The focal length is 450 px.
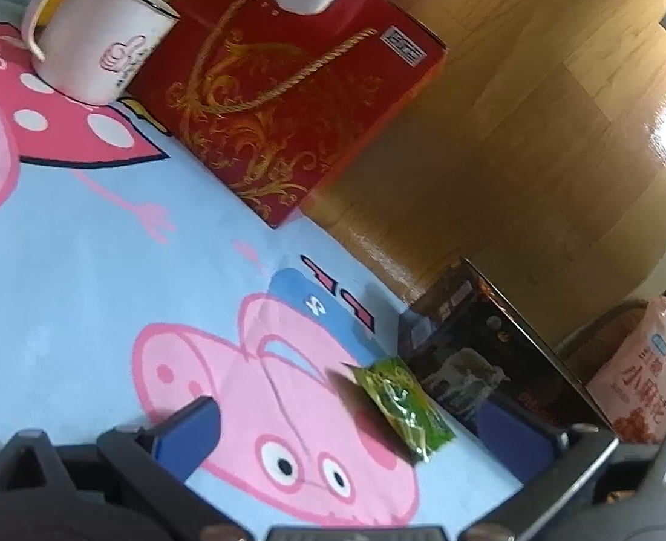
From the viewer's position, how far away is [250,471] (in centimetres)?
14.7

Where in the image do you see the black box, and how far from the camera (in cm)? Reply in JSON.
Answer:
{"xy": [490, 358], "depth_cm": 30.0}

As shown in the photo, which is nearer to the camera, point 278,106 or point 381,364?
point 381,364

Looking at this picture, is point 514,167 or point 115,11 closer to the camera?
point 115,11

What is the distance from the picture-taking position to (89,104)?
0.856 feet

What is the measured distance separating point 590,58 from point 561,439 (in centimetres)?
45.5

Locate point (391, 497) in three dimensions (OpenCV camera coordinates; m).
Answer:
(0.027, 0.106, 0.190)

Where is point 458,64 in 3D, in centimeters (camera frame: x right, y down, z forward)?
(12.4, -21.0, 40.8)

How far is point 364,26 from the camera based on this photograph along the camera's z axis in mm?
298

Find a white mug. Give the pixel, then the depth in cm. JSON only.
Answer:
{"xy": [102, 42], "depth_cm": 23.3}

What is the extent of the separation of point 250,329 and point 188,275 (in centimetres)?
4.0

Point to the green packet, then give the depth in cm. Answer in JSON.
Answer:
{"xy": [401, 407], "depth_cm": 24.1}

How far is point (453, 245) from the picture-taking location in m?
0.47

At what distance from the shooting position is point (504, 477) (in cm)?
29.2

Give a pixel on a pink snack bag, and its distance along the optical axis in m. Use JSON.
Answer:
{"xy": [654, 372], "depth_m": 0.437}

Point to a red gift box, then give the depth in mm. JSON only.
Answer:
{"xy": [297, 100], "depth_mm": 320}

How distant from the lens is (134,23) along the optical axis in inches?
9.33

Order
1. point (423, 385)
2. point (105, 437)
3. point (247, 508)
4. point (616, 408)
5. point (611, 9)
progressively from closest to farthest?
point (105, 437) → point (247, 508) → point (423, 385) → point (611, 9) → point (616, 408)

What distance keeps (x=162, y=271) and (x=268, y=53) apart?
0.20m

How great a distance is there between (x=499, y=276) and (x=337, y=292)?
0.24m

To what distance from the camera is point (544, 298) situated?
0.49 metres

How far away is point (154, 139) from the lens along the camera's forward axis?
299mm
